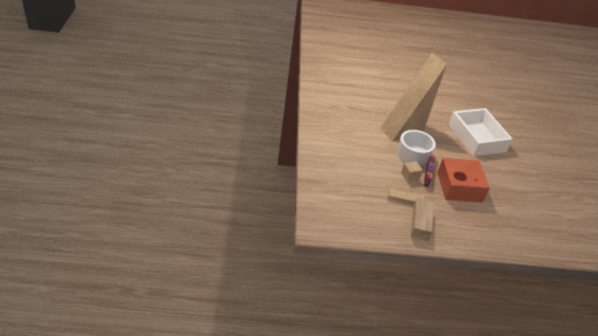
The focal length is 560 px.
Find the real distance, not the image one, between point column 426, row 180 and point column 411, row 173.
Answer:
About 3.4 cm.
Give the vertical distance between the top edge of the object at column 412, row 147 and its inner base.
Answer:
About 3.4 cm.
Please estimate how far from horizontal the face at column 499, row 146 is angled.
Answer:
About 89°.
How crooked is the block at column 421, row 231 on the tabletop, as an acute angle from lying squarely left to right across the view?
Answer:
About 78°.
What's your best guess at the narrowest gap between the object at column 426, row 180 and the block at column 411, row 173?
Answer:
About 0.9 cm.
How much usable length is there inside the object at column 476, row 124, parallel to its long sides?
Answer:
About 10.2 cm.
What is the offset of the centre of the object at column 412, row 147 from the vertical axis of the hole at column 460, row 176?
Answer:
About 12.4 cm.
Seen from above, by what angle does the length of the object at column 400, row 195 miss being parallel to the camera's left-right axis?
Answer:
About 12°.
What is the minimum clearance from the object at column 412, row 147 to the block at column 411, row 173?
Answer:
About 1.7 cm.
